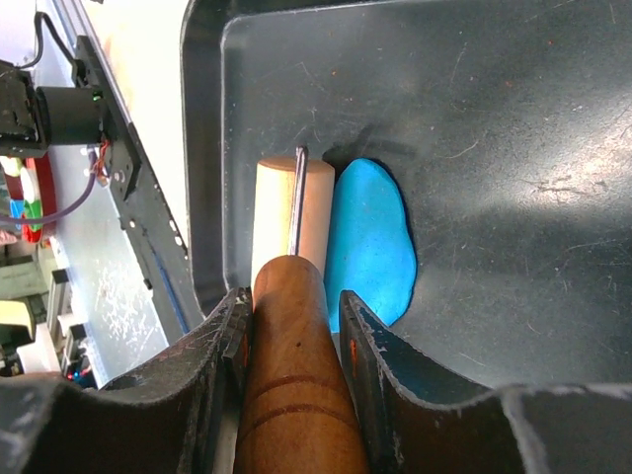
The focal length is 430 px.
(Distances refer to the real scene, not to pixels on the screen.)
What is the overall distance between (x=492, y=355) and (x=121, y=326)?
21.56 inches

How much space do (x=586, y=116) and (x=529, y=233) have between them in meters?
0.044

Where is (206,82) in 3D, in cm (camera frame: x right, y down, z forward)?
(-7.6, -10.8, 29.7)

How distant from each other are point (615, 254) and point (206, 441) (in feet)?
0.455

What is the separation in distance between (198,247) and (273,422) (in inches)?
10.19

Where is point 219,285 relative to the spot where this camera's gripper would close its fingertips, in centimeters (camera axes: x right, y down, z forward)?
(-7.3, 1.8, 19.9)

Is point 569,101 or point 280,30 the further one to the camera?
point 280,30

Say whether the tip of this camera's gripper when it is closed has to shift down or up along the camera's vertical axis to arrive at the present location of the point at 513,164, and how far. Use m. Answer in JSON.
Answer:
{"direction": "up", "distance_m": 0.049}

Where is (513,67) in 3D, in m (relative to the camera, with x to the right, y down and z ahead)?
(0.071, -0.061, 0.154)

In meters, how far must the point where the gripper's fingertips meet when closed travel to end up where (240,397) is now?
0.048

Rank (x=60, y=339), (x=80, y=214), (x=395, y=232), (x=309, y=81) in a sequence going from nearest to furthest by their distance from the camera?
(x=395, y=232) → (x=309, y=81) → (x=80, y=214) → (x=60, y=339)

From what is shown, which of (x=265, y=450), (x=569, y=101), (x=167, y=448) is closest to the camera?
(x=167, y=448)

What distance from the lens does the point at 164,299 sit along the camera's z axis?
0.453 meters

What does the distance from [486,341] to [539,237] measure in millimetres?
51

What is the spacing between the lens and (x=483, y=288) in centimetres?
17.9

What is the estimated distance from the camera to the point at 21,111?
0.401 m

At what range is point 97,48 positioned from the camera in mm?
485

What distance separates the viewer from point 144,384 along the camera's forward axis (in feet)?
0.230

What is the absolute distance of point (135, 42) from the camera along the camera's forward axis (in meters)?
0.402

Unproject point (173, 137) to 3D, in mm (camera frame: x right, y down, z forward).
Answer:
(-127, -88, 378)

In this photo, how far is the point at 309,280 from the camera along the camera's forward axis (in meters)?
0.147

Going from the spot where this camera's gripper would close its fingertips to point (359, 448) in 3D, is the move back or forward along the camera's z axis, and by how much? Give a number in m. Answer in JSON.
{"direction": "back", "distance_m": 0.059}

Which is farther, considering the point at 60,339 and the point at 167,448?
the point at 60,339

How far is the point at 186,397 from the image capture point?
6.4cm

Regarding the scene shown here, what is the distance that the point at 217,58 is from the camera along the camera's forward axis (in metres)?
0.294

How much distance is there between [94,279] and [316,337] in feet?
2.157

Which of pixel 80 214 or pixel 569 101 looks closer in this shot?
pixel 569 101
